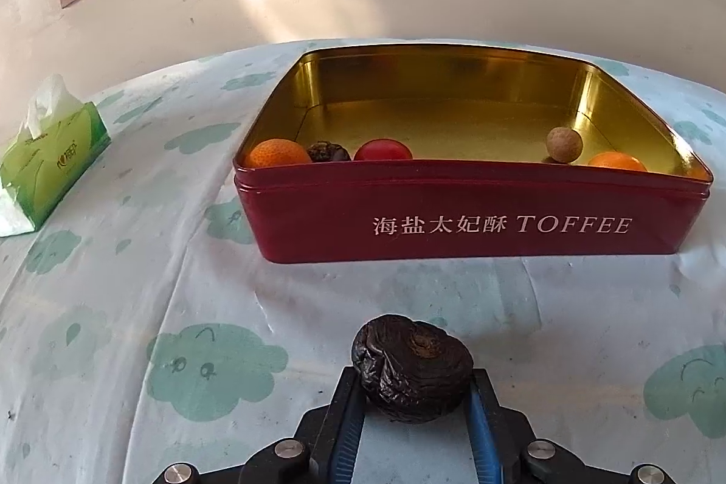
depth of the red toffee tin
15.4 centimetres
depth of the brown longan
21.0 centimetres
depth of the dark wrinkled fruit
10.4 centimetres
